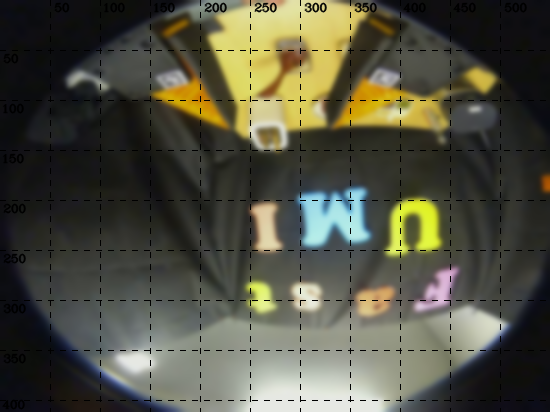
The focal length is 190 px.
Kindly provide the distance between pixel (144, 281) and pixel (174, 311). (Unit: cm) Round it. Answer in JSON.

{"result_cm": 33}

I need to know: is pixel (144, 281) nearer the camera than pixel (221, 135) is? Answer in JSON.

{"result": true}

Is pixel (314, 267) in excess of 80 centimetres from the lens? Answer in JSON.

{"result": true}

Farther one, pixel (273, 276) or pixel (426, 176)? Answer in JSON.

{"result": "pixel (273, 276)"}

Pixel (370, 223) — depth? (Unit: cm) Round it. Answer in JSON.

{"result_cm": 91}

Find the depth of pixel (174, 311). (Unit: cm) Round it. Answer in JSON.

{"result_cm": 83}

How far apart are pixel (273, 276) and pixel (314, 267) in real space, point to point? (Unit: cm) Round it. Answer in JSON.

{"result_cm": 30}

